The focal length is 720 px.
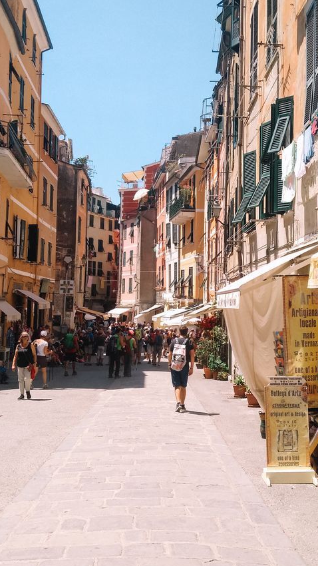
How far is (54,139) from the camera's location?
132ft

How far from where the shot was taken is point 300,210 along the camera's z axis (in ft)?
40.9

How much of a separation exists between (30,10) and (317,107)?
2419 centimetres

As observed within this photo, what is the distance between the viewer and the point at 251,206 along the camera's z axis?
1598 centimetres

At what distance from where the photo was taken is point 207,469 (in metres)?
8.84

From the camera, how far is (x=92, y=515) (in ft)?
21.6

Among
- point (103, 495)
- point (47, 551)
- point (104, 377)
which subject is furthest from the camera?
point (104, 377)

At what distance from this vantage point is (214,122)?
118 feet

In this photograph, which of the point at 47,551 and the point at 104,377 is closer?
the point at 47,551

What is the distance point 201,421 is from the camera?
13.2 meters

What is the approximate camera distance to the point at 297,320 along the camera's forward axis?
8951 mm

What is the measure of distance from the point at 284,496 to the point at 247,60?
638 inches

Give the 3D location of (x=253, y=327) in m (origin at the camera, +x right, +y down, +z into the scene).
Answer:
(1.63, 0.78, 12.47)

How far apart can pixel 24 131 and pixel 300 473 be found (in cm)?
2638

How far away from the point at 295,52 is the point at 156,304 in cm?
5142

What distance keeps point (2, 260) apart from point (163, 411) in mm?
14117

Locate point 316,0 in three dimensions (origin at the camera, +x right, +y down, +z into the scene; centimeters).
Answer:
(253, -453, 1140)

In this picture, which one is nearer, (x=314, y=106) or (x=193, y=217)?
(x=314, y=106)

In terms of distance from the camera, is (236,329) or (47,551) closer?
(47,551)

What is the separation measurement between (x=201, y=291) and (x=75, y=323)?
10466 millimetres

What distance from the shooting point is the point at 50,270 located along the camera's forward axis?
40277 mm

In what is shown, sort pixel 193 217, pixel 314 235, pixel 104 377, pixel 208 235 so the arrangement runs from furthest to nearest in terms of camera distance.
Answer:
pixel 193 217
pixel 208 235
pixel 104 377
pixel 314 235

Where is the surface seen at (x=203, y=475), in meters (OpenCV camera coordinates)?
(0.52, 2.24, 8.49)
